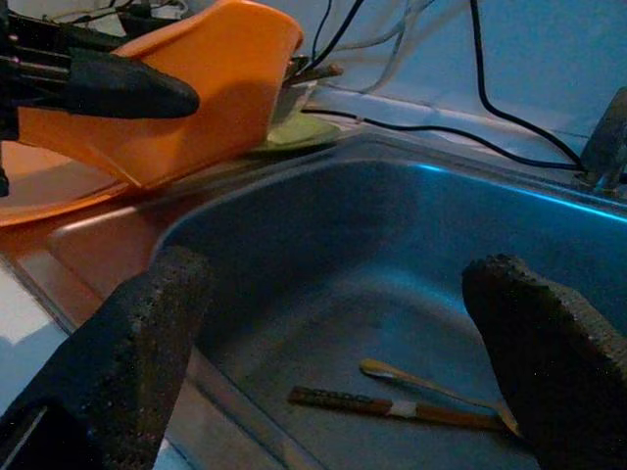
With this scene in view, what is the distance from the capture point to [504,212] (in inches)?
16.22

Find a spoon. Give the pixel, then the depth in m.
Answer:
(431, 387), 0.386 m

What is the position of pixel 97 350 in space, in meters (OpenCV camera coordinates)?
(-0.033, 0.019, 0.060)

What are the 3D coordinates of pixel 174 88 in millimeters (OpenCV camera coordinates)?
(-67, -68, 193)

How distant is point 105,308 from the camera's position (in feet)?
0.226

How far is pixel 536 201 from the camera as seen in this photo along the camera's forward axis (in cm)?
39.4

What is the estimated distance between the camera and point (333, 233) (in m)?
0.452

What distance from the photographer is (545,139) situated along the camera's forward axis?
442 mm

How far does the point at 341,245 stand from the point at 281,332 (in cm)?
12.3

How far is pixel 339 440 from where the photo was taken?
13.22 inches

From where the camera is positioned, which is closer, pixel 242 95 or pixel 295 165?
pixel 242 95

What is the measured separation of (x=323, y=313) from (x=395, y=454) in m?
0.164

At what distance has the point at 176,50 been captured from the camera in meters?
0.200

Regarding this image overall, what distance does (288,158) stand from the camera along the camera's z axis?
16.09 inches

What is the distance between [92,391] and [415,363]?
1.319ft

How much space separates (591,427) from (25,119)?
0.756 feet

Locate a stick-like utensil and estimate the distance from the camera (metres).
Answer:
(362, 403), 0.359 metres

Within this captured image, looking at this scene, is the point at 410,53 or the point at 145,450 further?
the point at 410,53

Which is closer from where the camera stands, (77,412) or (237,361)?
(77,412)
